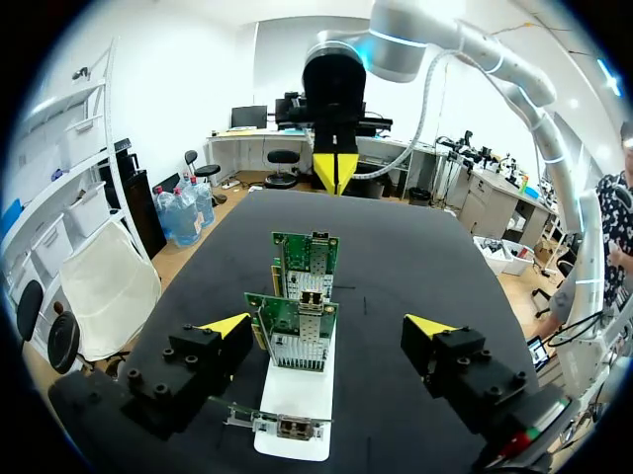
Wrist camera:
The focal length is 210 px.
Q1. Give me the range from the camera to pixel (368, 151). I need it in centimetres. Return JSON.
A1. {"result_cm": 256.8}

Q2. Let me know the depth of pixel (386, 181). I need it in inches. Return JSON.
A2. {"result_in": 102.9}

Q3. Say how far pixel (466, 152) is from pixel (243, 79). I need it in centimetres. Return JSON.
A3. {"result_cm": 316.2}

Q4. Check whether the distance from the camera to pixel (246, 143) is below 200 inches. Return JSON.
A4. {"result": true}

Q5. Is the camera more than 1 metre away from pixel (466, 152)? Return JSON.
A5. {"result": true}

